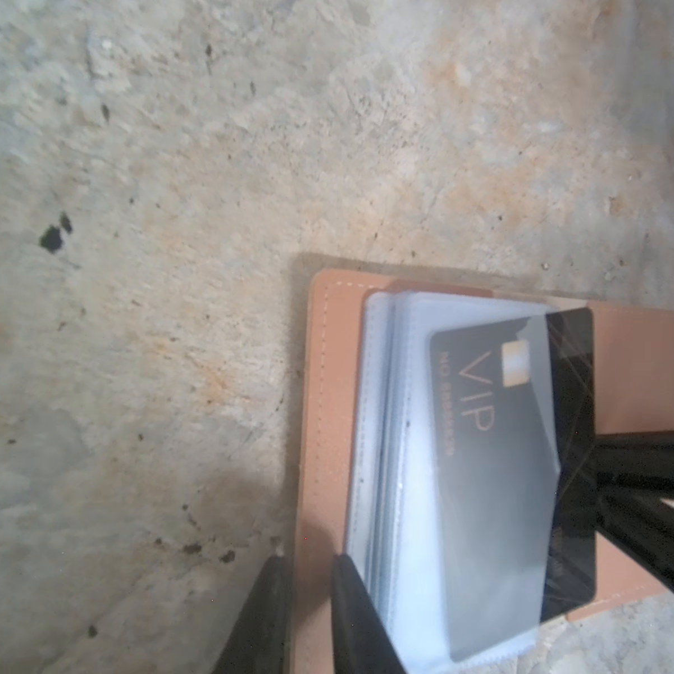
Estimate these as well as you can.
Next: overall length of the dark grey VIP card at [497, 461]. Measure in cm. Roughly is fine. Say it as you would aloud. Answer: nine centimetres
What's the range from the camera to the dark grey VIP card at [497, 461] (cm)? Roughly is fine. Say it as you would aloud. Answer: eleven centimetres
